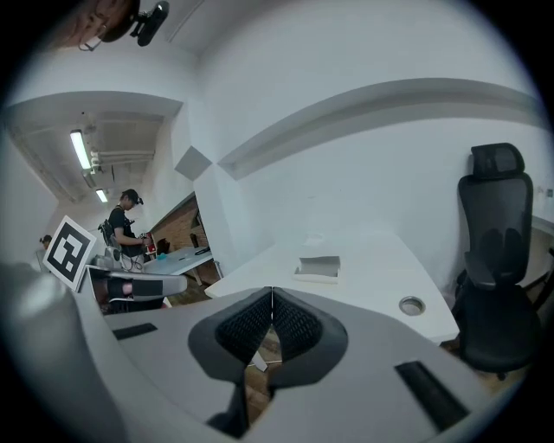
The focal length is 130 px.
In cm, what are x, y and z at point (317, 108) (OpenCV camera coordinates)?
(20.3, -56.9, 52.1)

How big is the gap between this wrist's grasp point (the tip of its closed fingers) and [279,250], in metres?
0.725

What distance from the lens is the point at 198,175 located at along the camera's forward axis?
1.018 meters

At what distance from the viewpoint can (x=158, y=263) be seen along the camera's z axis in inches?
48.10

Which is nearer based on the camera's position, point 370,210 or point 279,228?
point 370,210

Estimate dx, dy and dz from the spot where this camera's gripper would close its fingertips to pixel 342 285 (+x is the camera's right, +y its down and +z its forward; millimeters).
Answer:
(216, 150, 262)

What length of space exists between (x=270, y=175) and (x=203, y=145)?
55.6cm

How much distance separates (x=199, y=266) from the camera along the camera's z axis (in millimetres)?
1916

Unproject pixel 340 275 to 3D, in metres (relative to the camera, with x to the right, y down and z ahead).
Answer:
(0.224, 0.190, 0.414)

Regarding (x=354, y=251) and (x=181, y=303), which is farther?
(x=181, y=303)

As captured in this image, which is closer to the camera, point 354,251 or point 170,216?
point 354,251

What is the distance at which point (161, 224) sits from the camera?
2617 mm

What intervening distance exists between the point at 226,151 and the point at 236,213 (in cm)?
46.5

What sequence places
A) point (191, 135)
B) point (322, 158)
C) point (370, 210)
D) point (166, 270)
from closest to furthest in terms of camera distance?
point (370, 210) < point (322, 158) < point (191, 135) < point (166, 270)

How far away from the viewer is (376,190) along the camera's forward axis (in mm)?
574

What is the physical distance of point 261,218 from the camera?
996mm

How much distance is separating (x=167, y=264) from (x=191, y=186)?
2.933 ft

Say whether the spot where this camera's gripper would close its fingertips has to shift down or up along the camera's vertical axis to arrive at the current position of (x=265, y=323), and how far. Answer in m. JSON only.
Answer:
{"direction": "down", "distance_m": 0.027}

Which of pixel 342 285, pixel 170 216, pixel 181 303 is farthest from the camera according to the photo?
pixel 170 216

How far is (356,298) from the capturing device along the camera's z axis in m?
0.295

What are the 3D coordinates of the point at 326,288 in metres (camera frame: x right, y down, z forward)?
(0.160, 0.215, 0.378)

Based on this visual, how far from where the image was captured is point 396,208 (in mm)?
536

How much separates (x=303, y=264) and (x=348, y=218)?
0.389 m

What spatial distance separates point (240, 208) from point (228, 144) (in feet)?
1.610

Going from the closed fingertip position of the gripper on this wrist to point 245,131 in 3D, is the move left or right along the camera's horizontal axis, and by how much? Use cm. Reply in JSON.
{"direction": "left", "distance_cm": 18.8}

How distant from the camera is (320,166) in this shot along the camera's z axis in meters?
0.694

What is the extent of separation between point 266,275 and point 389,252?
1.766 feet
